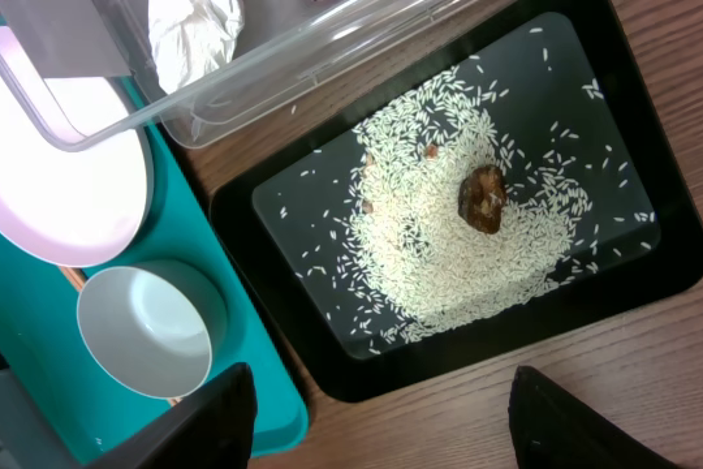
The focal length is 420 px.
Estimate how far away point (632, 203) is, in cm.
26.7
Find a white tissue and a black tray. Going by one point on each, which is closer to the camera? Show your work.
White tissue: pixel (194, 25), depth ≈ 24.8 cm
Black tray: pixel (356, 375), depth ≈ 34.1 cm
Compare the depths: 24.8 < 34.1
Closer to the camera: white tissue
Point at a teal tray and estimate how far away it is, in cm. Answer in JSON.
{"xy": [21, 292], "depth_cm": 41.2}
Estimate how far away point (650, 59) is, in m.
0.242
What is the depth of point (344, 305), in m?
0.338
